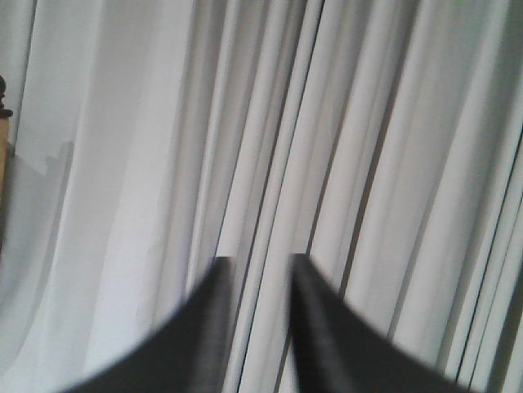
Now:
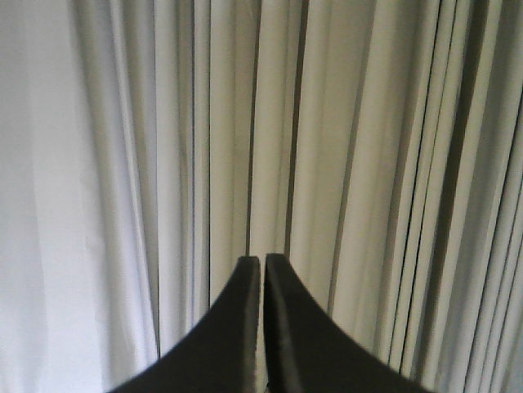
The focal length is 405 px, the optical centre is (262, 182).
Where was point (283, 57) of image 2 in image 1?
[353, 179]
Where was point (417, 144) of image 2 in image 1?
[477, 288]
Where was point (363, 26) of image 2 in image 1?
[434, 165]
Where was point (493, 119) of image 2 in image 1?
out of view
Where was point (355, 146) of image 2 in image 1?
[412, 277]
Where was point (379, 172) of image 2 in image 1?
[433, 307]
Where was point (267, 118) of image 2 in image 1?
[328, 232]
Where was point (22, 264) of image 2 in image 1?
[76, 323]
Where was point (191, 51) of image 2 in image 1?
[270, 159]
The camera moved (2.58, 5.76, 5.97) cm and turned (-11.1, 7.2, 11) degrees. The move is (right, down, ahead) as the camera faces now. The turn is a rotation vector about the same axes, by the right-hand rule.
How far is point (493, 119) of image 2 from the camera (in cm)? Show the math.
Match in image 1: out of view, so can't triangulate
Depth ≈ 99.4 cm
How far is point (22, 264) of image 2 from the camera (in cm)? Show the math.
Match in image 1: (76, 323)
Lens distortion: small
Corrected for the turn = (76, 323) rotated by (11.1, -7.2, -11) degrees = (47, 283)
Disparity in x = 47 - 22 = 25 px
Pixels from centre = 47 - 262 = -215 px
Depth = (focal length · move right - pixels from centre · move ahead) / disparity = (405 · 2.58 - (-215) · 5.97) / 25 = (1044.9 - (-1283.55)) / 25 = 2328.45 / 25 = 93.1 cm
